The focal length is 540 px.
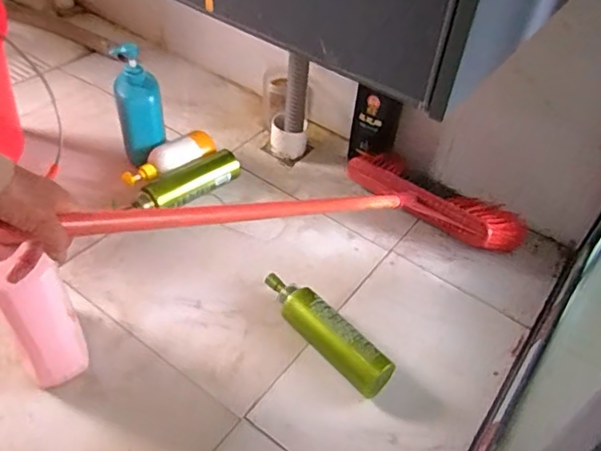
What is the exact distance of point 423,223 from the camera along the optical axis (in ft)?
3.370

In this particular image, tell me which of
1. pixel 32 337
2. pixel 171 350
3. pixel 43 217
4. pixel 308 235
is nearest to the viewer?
pixel 43 217

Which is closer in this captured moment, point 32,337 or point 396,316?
point 32,337

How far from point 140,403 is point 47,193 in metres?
0.412

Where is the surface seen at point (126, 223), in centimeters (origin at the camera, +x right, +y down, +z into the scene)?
(-16.5, -0.2, 52.1)

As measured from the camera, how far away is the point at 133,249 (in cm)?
93.9

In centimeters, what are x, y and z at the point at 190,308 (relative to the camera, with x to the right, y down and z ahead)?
(-17.2, 13.0, 85.8)

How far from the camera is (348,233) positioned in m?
1.007

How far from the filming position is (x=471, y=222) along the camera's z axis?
92.9cm

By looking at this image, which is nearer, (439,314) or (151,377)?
(151,377)

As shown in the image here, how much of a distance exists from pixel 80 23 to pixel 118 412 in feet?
3.956

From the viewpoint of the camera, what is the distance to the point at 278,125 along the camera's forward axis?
1.130 m

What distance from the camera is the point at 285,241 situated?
98.6 cm

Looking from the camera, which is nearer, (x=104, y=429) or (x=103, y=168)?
(x=104, y=429)

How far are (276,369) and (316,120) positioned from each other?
2.103 feet

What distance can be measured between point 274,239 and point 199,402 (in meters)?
0.331

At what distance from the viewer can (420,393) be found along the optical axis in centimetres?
78.0

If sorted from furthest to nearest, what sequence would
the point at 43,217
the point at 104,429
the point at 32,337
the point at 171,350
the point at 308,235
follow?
the point at 308,235
the point at 171,350
the point at 104,429
the point at 32,337
the point at 43,217

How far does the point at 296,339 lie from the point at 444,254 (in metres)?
0.331

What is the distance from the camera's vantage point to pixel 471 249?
0.975m

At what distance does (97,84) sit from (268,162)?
0.499 m

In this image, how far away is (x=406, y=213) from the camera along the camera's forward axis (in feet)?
3.430

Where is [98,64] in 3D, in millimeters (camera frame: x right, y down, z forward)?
(-510, -408, 1394)
